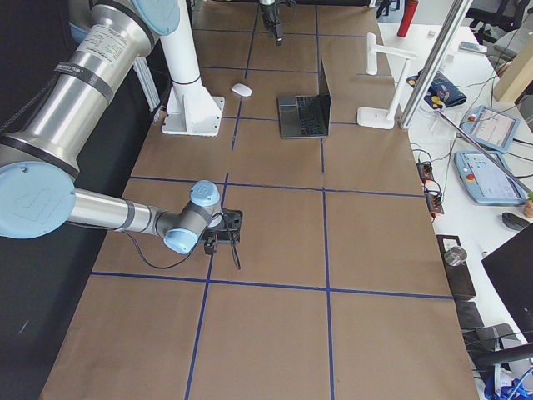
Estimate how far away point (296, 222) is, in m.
1.153
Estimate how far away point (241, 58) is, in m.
1.780
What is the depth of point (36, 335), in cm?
94.2
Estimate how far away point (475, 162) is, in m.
1.434
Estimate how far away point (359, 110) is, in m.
1.500
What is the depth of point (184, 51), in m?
1.165
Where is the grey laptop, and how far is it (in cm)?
(309, 115), 149.3 cm
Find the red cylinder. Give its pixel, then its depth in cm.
(409, 12), 200.4 cm
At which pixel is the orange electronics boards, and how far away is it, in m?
(434, 199), 1.288 m
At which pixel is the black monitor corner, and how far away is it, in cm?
(510, 267), 90.0 cm
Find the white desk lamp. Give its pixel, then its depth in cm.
(366, 117), 145.3 cm
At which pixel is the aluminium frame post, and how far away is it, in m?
(456, 13), 1.020 m
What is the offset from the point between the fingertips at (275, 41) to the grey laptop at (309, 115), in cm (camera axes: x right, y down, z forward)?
16.9, 30.9, 10.2
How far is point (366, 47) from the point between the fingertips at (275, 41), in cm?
41.4
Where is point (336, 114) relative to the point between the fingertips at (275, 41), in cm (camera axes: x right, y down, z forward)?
30.0, 30.2, 11.0
